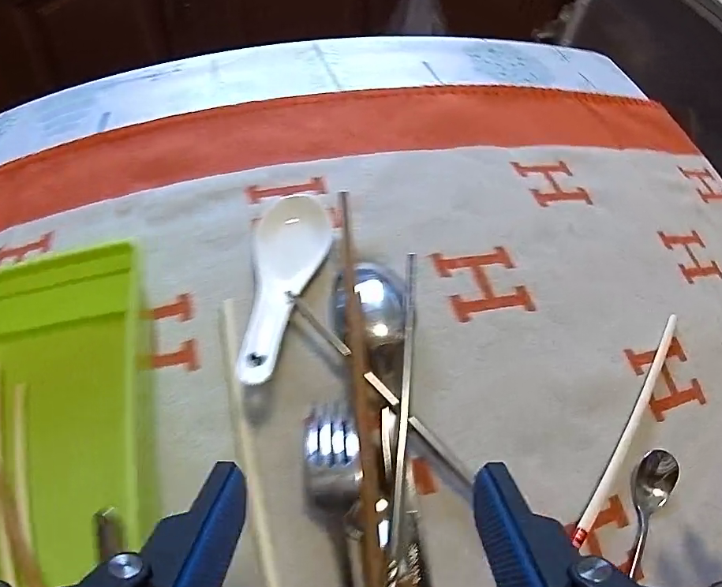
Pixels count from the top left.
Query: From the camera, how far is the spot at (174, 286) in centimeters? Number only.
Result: 24.3
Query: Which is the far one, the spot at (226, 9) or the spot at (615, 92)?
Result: spot at (226, 9)
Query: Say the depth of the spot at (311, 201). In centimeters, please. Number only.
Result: 26.6
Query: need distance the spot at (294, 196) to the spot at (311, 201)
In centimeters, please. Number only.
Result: 1.0
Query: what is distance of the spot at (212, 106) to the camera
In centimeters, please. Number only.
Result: 33.8
